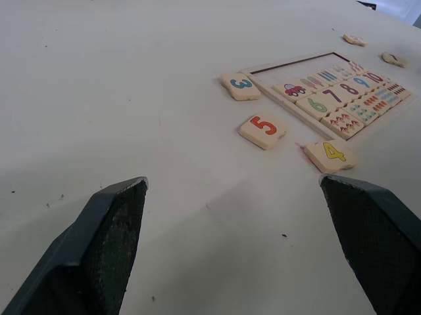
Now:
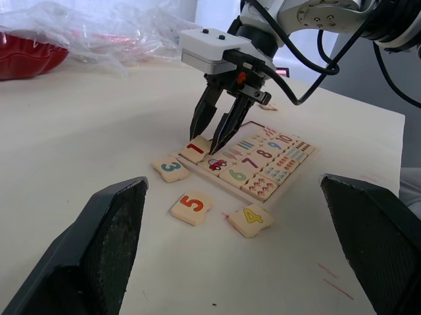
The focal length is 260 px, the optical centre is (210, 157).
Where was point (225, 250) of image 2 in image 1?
[299, 182]
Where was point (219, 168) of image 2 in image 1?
[296, 95]
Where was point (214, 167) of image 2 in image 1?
[290, 92]
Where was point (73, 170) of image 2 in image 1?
[135, 70]
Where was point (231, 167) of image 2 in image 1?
[310, 96]
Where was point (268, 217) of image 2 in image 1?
[352, 157]
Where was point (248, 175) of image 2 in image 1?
[330, 108]
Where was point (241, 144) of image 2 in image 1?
[322, 74]
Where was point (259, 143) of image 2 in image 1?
[343, 77]
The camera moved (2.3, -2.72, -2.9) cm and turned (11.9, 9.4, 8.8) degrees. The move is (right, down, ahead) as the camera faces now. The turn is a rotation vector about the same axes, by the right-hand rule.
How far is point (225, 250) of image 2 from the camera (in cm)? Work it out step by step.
Same point in image 1: (299, 182)
Lens distortion: small
Corrected for the turn = (299, 182) rotated by (-11.9, -9.4, -8.8) degrees = (263, 225)
Parallax in x = 263 − 225 = 38 px
Pixels from centre = 263 − 210 = 53 px
Depth = (focal length × move right − pixels from centre × move ahead) / parallax = (260 × 2.3 − 53 × (-2.9)) / 38 = (598 − (-153.7)) / 38 = 751.7 / 38 = 19.8 cm
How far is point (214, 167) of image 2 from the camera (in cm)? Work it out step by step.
Same point in image 1: (290, 92)
Lens distortion: small
Corrected for the turn = (290, 92) rotated by (-11.9, -9.4, -8.8) degrees = (237, 141)
Parallax in y = 141 − 167 = -26 px
Pixels from centre = 141 − 157 = -16 px
Depth = (focal length × move down − pixels from centre × move ahead) / parallax = (260 × (-2.72) − (-16) × (-2.9)) / (-26) = (-707.2 − 46.4) / (-26) = -753.6 / (-26) = 29.0 cm
